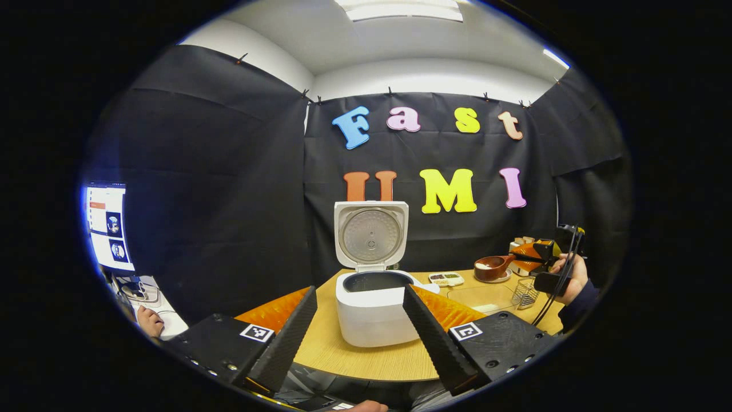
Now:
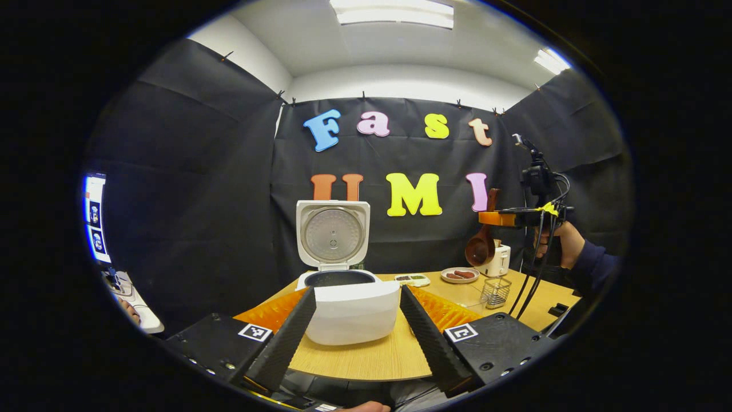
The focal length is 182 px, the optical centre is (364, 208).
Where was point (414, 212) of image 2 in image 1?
[449, 208]
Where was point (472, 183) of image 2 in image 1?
[505, 179]
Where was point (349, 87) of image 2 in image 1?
[374, 83]
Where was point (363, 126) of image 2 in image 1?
[393, 122]
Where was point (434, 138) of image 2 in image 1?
[465, 132]
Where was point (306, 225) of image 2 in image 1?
[344, 227]
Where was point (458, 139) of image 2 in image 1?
[490, 133]
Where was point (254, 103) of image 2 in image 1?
[279, 103]
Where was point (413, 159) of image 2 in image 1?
[446, 154]
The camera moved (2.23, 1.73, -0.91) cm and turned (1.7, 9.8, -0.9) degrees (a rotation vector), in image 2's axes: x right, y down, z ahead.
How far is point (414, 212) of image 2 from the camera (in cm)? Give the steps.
Match in image 1: (449, 208)
Lens distortion: small
Corrected for the turn = (449, 208) rotated by (-1.7, -9.8, 0.9) degrees = (414, 214)
Parallax in y = 214 − 212 = 2 px, too small to triangulate
Depth ≈ 101.3 cm
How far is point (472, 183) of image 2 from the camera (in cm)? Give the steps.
Match in image 1: (505, 179)
Lens distortion: too large to triangulate
Depth ≈ 98.9 cm
